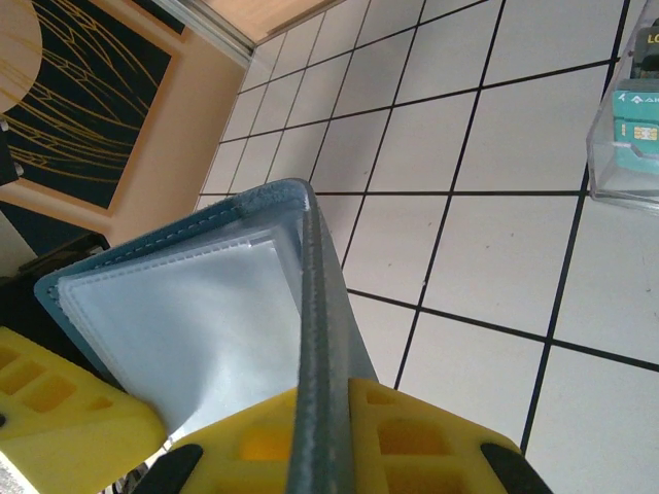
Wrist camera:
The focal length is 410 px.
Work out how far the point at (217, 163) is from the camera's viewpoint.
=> Looks like 0.706 m.
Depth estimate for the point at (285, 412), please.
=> The point at (285, 412) sits about 0.073 m away.
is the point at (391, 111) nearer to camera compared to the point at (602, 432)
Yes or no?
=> No
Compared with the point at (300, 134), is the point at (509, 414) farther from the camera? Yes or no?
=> No
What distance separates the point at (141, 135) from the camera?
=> It's 0.727 m away.
